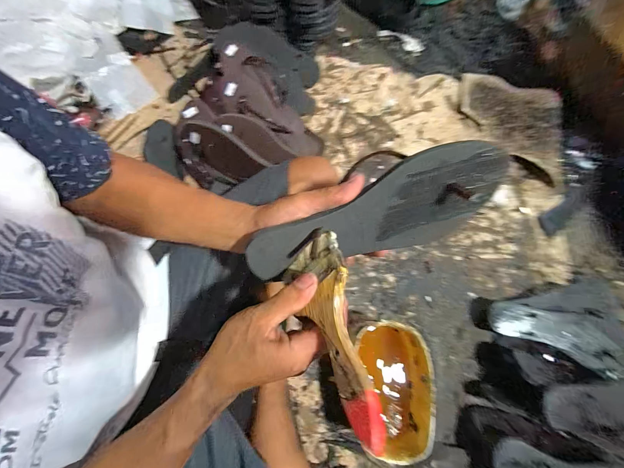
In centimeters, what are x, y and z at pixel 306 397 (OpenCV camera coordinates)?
(-1.1, 31.2, 51.8)

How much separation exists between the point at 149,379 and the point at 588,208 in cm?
99.8

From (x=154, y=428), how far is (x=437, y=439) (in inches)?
19.95

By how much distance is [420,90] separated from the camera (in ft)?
2.445

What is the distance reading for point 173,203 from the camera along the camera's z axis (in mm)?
307

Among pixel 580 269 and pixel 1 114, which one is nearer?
pixel 1 114

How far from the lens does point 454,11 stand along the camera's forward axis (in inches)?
32.75

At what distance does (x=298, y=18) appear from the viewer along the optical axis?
64.1cm

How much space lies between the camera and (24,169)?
0.631ft

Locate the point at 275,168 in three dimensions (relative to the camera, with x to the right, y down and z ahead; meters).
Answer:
(-0.071, -0.127, 0.529)

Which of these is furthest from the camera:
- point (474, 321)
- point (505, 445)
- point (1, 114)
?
point (474, 321)

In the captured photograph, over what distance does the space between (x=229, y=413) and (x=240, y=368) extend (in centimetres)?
25.8

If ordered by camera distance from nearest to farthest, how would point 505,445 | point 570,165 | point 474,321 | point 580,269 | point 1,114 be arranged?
point 1,114
point 505,445
point 474,321
point 580,269
point 570,165

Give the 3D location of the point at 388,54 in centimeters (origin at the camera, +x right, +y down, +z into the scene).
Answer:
(22.2, -52.2, 79.3)

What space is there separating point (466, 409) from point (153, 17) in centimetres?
120.5

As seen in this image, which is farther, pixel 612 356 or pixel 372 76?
pixel 372 76

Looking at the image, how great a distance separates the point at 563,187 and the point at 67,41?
1293mm

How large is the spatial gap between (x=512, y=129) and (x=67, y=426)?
97.6 centimetres

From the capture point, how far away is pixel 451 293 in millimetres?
595

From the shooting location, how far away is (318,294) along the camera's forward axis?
0.239 meters

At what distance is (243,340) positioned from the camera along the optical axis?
232 mm

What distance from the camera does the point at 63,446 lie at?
21.9 cm
